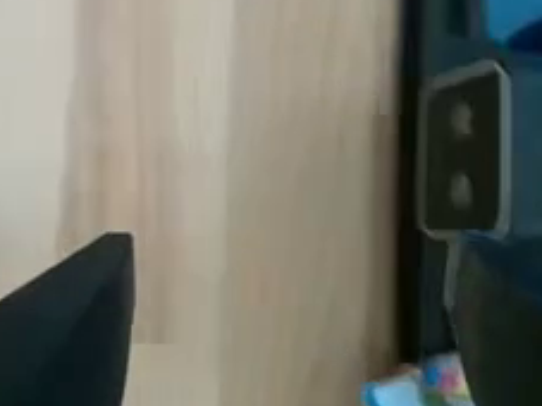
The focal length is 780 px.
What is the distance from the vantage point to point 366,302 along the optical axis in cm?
23.2

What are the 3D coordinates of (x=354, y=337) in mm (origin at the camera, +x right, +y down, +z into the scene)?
(23, 38, 231)

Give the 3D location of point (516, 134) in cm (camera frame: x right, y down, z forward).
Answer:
(5.5, -1.6, 18.1)

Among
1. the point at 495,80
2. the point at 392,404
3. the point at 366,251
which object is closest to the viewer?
the point at 495,80

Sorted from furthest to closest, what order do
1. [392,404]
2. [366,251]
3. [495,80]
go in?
[366,251] → [392,404] → [495,80]

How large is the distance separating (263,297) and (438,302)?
0.050 m

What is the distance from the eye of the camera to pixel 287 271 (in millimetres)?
228

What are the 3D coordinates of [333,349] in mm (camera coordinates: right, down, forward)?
(17, 41, 229)

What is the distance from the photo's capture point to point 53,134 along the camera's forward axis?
21.7 cm

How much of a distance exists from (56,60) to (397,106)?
0.103 m

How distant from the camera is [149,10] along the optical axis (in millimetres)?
225

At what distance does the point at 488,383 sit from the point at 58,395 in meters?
0.052

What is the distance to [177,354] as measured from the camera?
0.722ft

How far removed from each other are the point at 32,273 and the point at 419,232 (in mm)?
111

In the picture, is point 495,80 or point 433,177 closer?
point 495,80

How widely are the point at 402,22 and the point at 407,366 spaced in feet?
0.338

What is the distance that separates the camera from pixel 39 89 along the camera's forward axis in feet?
0.711

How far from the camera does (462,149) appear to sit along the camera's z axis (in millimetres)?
199

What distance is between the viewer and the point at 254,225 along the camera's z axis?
22.7 cm

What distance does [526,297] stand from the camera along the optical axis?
87 mm

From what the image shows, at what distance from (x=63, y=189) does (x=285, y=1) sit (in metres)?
0.088

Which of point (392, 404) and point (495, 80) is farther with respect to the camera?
point (392, 404)
